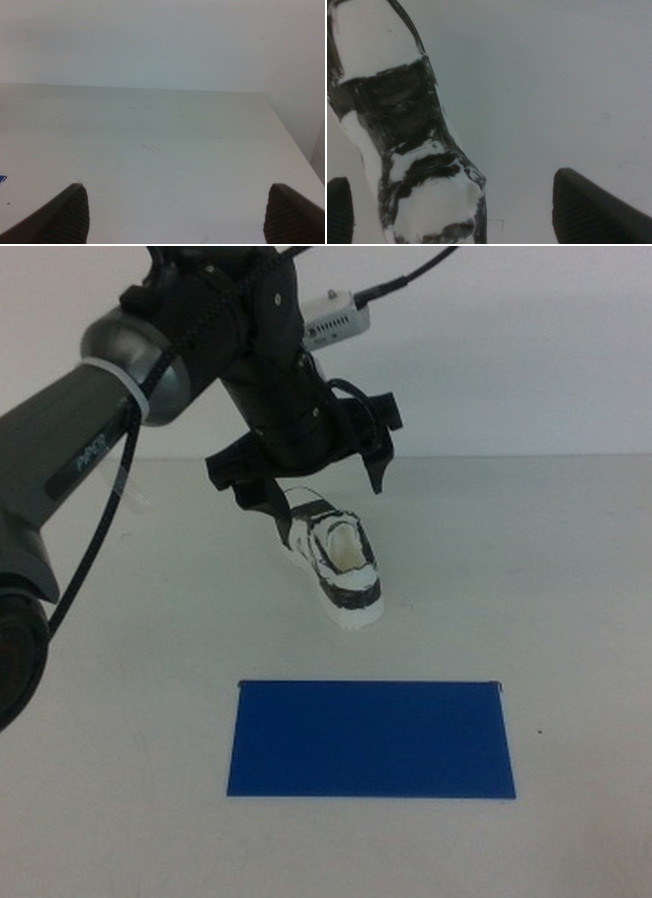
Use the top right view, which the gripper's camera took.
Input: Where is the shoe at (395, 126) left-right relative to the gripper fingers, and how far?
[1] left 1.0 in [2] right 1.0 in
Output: 1
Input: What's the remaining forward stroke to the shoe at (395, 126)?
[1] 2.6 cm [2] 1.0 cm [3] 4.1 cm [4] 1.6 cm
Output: 1
